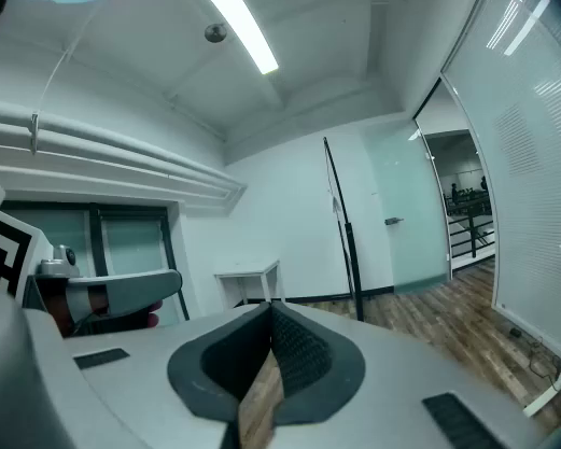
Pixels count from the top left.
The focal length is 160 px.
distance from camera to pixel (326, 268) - 2.3 metres
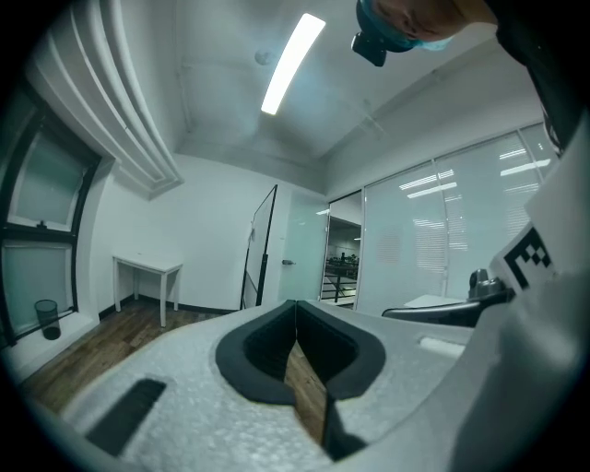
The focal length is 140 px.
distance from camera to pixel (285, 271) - 2.4 metres
